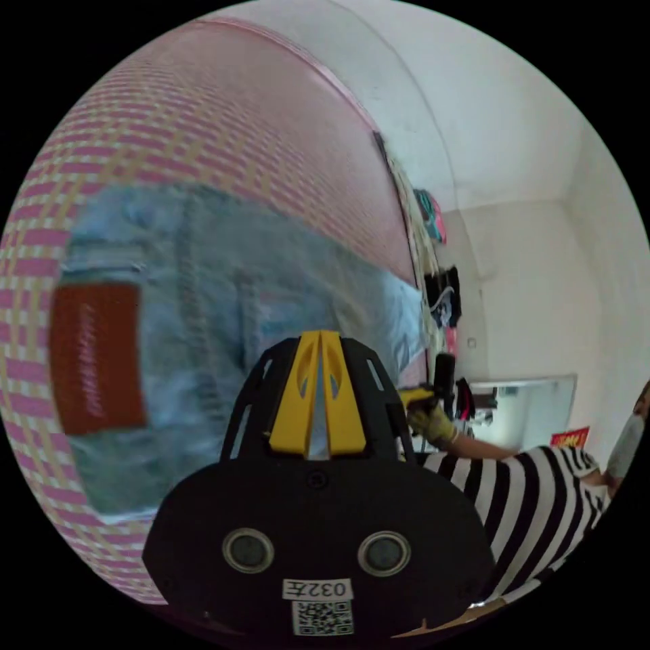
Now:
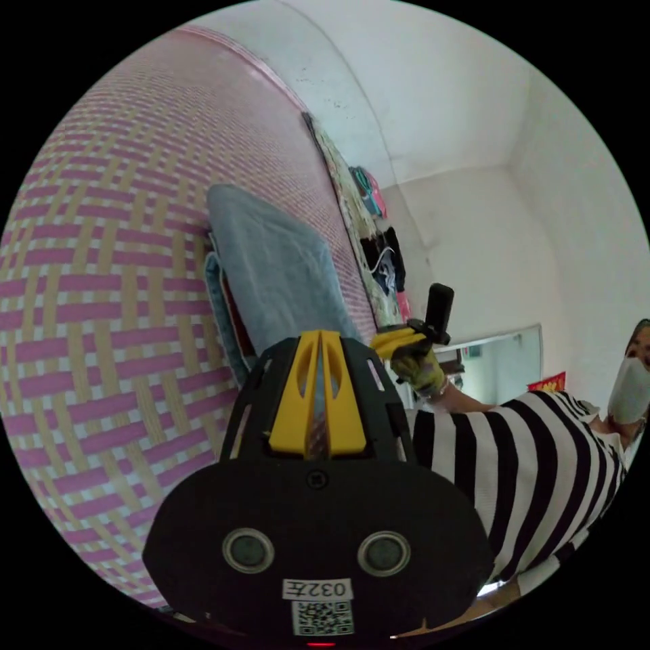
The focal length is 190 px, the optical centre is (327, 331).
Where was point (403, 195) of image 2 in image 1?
[464, 222]
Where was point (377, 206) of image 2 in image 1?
[438, 231]
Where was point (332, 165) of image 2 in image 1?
[403, 193]
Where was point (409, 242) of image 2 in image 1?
[467, 274]
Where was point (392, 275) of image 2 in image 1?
[448, 313]
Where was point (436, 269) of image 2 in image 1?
[488, 302]
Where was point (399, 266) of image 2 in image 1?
[456, 305]
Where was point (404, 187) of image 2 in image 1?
[465, 213]
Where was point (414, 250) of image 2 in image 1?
[469, 279]
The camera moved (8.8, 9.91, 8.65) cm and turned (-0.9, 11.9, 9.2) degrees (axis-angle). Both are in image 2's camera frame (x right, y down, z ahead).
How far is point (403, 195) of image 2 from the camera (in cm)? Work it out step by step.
Match in image 1: (464, 222)
Lens distortion: too large to triangulate
Estimated depth ~ 180.5 cm
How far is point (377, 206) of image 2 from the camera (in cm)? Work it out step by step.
Match in image 1: (438, 231)
Lens distortion: too large to triangulate
Estimated depth ~ 169.9 cm
